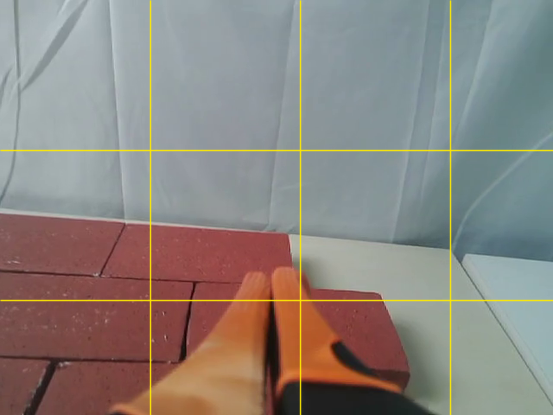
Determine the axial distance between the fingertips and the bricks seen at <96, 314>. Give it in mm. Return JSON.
{"value_mm": 287}
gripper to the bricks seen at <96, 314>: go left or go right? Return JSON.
{"value": "left"}
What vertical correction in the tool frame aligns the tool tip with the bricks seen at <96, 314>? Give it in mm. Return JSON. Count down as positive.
{"down_mm": 216}
